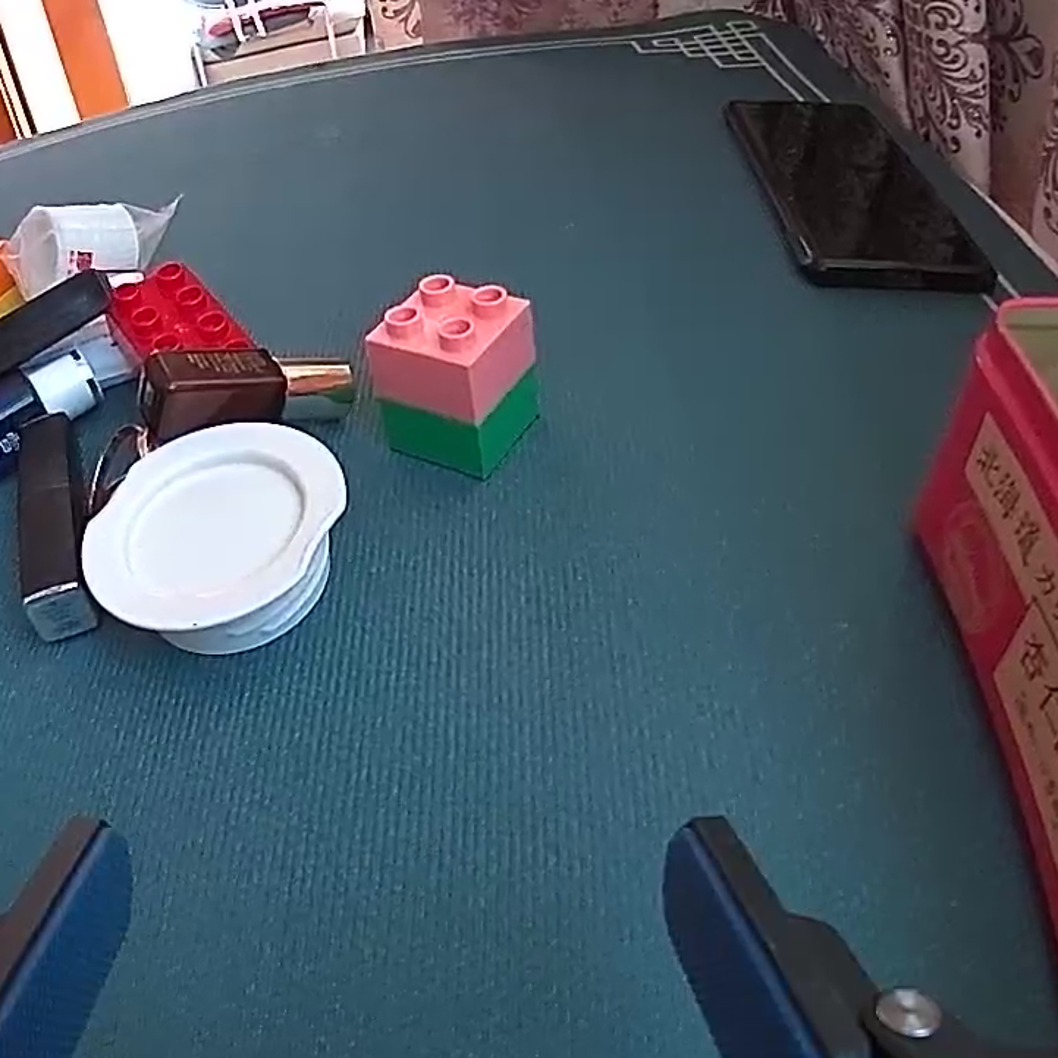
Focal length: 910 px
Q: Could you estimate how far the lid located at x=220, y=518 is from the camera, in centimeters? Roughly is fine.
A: 22 centimeters.
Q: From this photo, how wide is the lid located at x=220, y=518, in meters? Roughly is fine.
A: 0.07 meters or so.
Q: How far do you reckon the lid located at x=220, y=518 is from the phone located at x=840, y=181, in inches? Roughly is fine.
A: Roughly 11 inches.
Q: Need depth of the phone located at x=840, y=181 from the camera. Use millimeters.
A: That's 306 millimeters.
